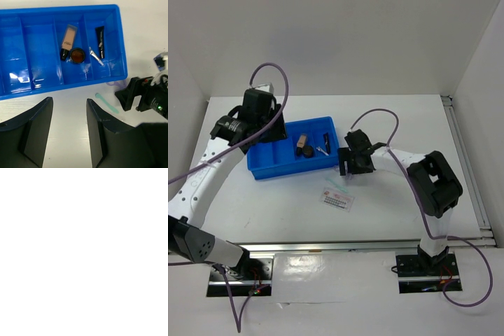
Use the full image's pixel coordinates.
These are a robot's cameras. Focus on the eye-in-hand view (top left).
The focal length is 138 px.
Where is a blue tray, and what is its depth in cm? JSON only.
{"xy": [4, 52], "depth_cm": 37.9}
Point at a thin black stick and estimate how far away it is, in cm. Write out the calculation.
Pixel: (99, 36)
Edge pixels: (99, 26), (100, 57)
Span in the image = sqrt((100 - 99)^2 + (57 - 26)^2) = 31 px
Physical span ≈ 9.3 cm
Distance from the camera = focal length * physical span / span in the image = 138 * 9.3 / 31 = 41.4 cm
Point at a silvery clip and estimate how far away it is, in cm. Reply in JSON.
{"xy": [96, 56], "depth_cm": 42.4}
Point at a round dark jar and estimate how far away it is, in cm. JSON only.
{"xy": [77, 55], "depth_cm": 39.0}
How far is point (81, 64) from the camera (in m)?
0.42
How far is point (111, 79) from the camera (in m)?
0.36
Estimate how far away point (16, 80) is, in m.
0.39
